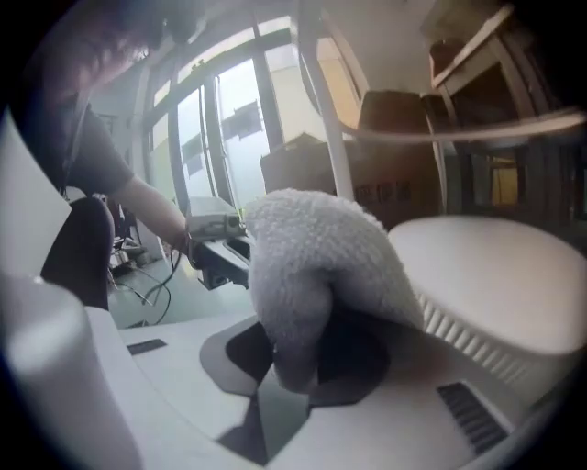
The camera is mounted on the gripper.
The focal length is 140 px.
The point at 189,162 sits 1.62 m from the camera.
The point at 257,148 sits 1.46 m from the camera.
The point at 240,196 sits 1.67 m from the camera.
The point at 204,128 sits 1.43 m from the camera.
